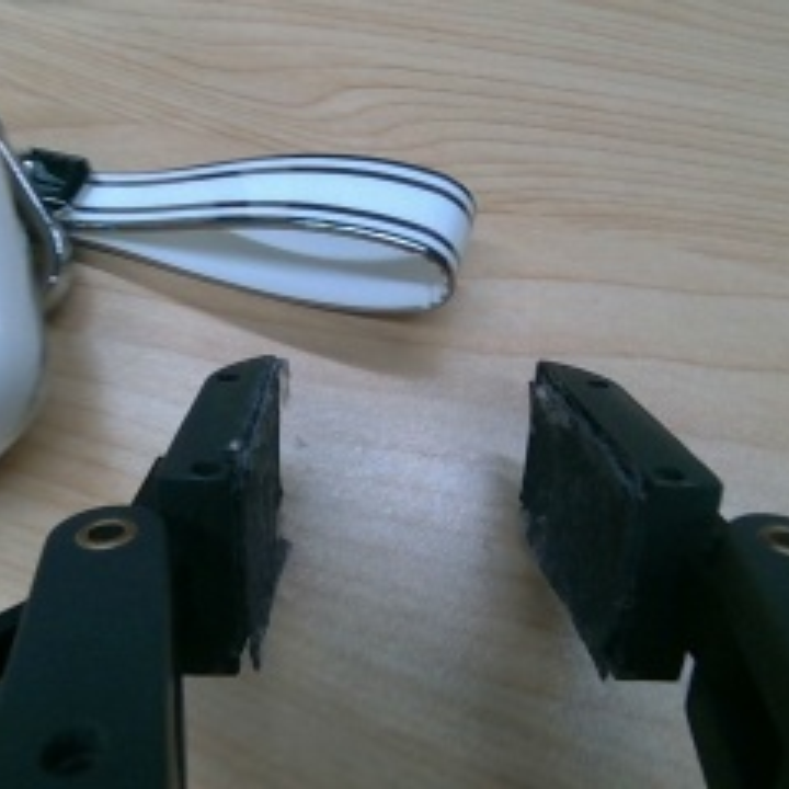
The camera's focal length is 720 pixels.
Question: If I'm looking through this camera, how far away is the white strap (cm)?
Answer: 11.3

Question: For a 1 cm opening, is the white strap narrow enough? (yes/no)
Answer: no

